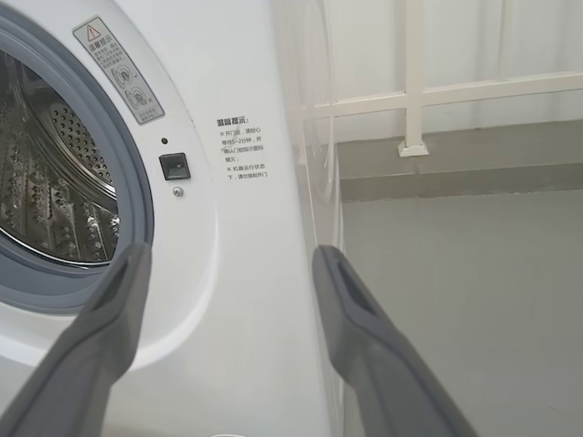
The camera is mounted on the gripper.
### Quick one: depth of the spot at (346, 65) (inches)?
45.7 inches

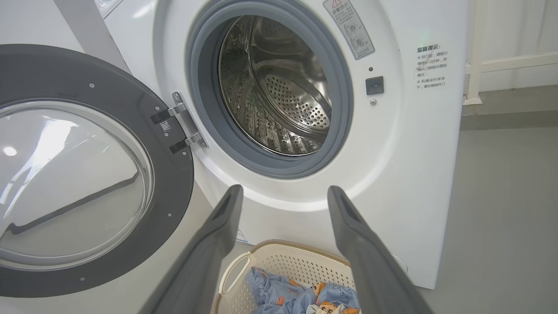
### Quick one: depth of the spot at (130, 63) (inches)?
18.2 inches

